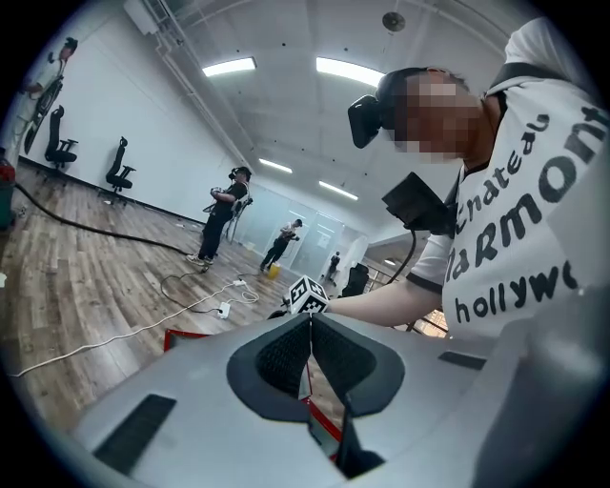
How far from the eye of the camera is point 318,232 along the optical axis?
16.692 ft

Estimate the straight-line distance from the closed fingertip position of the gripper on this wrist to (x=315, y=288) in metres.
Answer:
0.221

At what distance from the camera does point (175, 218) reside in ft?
10.348

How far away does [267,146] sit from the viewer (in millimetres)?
4684

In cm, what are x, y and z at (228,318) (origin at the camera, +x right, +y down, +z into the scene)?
(-74.5, 69.2, 114.4)

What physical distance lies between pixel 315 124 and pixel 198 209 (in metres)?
4.438

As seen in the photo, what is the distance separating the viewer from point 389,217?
4.424 meters

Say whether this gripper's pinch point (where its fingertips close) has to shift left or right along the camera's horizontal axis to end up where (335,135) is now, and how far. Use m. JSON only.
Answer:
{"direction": "right", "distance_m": 0.672}

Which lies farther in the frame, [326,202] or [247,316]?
[326,202]

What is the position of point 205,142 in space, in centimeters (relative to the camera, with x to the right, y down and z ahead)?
(-297.8, -293.1, 310.7)

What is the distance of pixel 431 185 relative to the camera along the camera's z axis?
8.464 feet

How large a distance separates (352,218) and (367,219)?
0.583 metres

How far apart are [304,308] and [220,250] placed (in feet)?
11.113

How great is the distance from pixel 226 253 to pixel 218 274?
139.3 centimetres

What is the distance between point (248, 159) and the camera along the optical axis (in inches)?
183.34

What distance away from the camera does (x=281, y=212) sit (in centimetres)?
524.1

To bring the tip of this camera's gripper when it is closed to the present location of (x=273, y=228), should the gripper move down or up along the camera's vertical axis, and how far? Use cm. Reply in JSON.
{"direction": "up", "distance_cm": 63.1}

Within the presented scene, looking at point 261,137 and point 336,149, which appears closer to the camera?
point 336,149

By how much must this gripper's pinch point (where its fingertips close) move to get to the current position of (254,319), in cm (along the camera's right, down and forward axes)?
(-58.0, 73.8, 124.1)

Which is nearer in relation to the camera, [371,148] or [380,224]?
[371,148]

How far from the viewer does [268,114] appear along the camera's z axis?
3.150 meters

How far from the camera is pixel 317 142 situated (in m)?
3.595

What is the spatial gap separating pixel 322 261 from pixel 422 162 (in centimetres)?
403.9

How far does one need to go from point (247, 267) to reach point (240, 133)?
12.913 feet

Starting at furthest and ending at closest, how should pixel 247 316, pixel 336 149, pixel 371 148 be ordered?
pixel 336 149 → pixel 371 148 → pixel 247 316

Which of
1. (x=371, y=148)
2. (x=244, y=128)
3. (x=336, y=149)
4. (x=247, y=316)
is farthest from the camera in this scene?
(x=244, y=128)

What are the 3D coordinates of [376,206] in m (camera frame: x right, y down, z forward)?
(2.518, -1.420, 5.043)
